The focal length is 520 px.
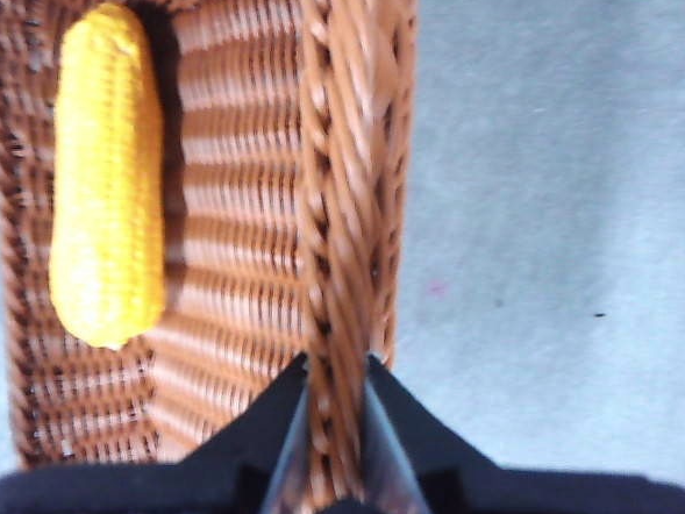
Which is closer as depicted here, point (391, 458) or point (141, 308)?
point (391, 458)

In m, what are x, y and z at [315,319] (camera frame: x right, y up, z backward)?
(-0.006, -0.014, -0.115)

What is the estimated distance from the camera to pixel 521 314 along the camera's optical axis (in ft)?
1.023

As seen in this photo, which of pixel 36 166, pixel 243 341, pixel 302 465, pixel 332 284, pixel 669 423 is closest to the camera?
pixel 302 465

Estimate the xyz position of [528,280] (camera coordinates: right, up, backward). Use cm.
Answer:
(11.0, -1.4, -31.0)

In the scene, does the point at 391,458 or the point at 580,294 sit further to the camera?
the point at 580,294

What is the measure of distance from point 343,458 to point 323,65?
84 millimetres

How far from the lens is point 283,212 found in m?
0.178

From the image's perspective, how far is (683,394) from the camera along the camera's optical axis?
291 millimetres

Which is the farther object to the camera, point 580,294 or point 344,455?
point 580,294

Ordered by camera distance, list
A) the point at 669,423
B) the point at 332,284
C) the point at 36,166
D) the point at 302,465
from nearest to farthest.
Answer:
the point at 302,465, the point at 332,284, the point at 36,166, the point at 669,423

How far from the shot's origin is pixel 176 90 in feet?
0.699

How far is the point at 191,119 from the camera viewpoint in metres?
0.208

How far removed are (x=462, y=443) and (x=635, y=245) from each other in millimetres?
255

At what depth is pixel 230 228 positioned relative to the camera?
0.644 ft

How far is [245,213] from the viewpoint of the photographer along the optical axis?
19.0 centimetres

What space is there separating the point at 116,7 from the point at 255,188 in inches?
3.54

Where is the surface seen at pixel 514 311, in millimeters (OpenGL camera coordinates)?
(103, -32, -313)

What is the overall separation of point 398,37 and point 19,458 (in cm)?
22.4

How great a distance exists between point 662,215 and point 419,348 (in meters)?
0.155

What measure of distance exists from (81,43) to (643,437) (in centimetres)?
33.7

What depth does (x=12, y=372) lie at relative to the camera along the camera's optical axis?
218 mm

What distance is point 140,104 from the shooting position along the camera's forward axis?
0.653ft
